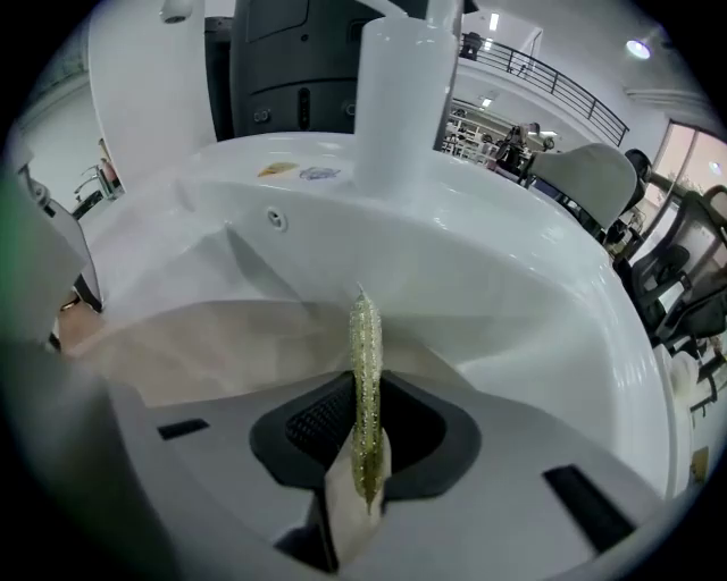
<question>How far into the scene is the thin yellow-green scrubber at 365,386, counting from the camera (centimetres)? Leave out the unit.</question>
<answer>9.6</answer>
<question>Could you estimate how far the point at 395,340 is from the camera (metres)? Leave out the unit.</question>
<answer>0.154</answer>
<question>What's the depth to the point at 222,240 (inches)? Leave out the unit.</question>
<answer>6.8</answer>
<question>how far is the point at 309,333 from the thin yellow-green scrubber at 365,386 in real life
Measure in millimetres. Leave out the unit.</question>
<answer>106</answer>
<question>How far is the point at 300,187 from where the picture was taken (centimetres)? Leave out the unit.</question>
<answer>11.6</answer>
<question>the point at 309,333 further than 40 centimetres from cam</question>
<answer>no</answer>
